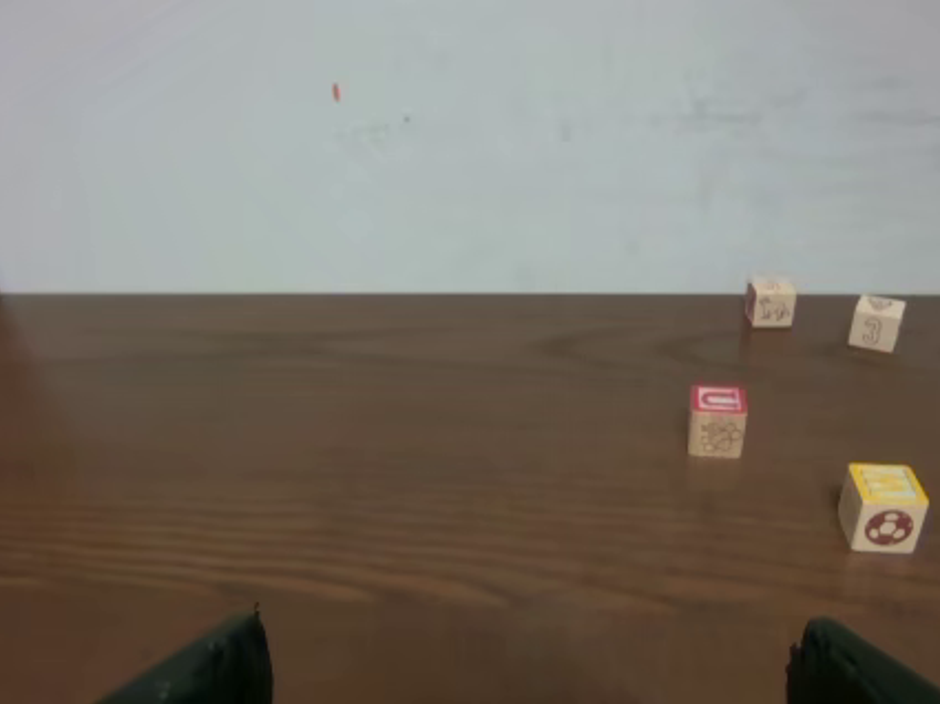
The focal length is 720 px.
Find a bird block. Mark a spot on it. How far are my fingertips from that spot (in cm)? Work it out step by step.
Where the fingertips would meet: pixel (526, 655), depth ≈ 9.5 cm
Bird block: pixel (883, 510), depth ≈ 32.3 cm
Ahead = object depth - fingertip depth = 32.3 - 9.5 = 22.8 cm
Right of the fingertips ≈ 15.9 cm
Down from the fingertips ≈ 1.6 cm
Straight-line distance = sqrt(ahead^2 + right^2 + down^2) = sqrt(22.8^2 + 15.9^2 + 1.6^2) = 27.8 cm
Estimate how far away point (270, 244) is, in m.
0.603
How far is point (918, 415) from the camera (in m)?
0.430
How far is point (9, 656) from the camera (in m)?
0.299
